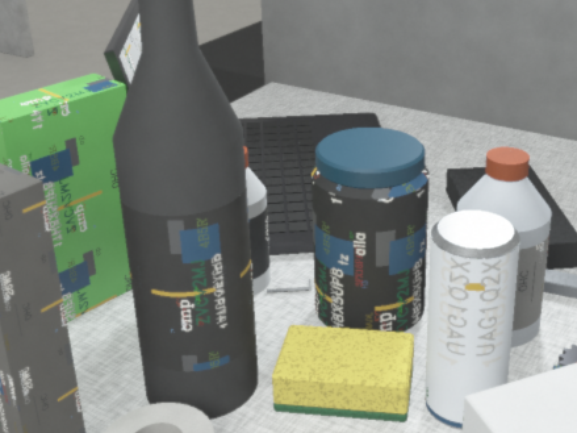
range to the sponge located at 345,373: 0.549 m
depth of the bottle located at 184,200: 0.488 m
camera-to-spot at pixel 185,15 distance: 0.465 m
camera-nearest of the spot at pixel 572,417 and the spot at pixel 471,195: The spot at pixel 572,417
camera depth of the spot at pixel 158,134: 0.475 m
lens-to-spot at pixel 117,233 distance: 0.674 m
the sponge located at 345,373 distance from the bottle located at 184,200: 0.157 m
